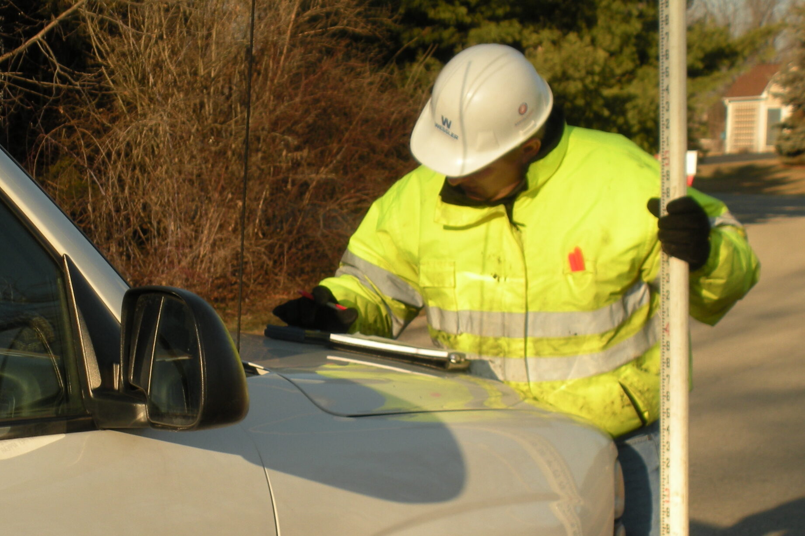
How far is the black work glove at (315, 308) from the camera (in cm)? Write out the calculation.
Endpoints: (276, 306), (356, 318)
Real size ≈ 16.3 cm
Apparent size = √((356 - 276)² + (318 - 306)²) = 81 px
Focal length ≈ 2000 px
Distance from the camera = focal length × real size / apparent size = 2000 × 16.3 / 81 = 402.5 cm
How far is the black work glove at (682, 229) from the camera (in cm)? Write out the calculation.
Endpoints: (673, 199), (698, 269)
Real size ≈ 13.4 cm
Apparent size = √((698 - 673)² + (269 - 199)²) = 74 px
Distance from the camera = focal length × real size / apparent size = 2000 × 13.4 / 74 = 362.2 cm
